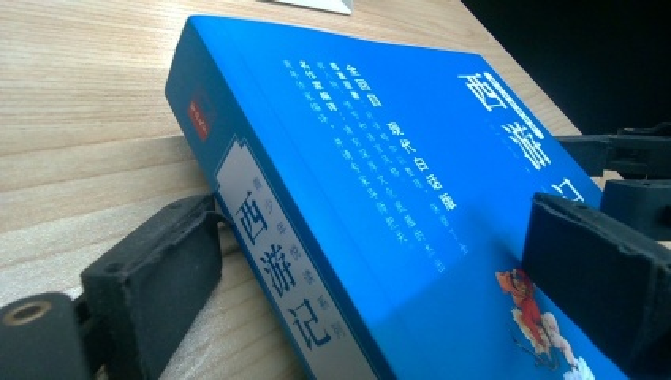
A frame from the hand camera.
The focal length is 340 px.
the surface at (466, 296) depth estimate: 7.9 cm.
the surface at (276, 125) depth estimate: 7.9 cm.
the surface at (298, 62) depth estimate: 9.7 cm.
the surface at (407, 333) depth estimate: 6.6 cm.
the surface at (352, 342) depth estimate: 6.6 cm.
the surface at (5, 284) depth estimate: 7.4 cm.
